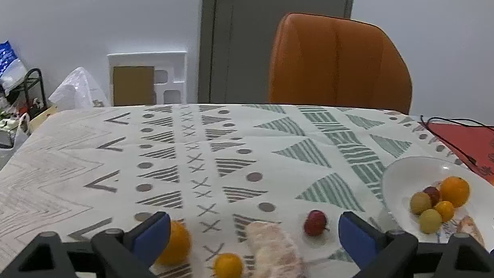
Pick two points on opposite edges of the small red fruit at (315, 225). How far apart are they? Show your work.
Actual size ≈ 2.7 cm
Opposite edges: (313, 238), (318, 210)
Apparent size = √((318 − 313)² + (238 − 210)²) = 28 px
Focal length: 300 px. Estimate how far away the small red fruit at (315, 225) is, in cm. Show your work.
Depth = focal length × actual size / apparent size = 300 × 2.7 / 28 = 28.9 cm
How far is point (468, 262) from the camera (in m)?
0.07
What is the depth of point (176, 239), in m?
0.22
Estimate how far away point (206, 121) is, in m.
0.46
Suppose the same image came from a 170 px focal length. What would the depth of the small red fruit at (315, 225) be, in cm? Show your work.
Depth = focal length × actual size / apparent size = 170 × 2.7 / 28 = 16.4 cm
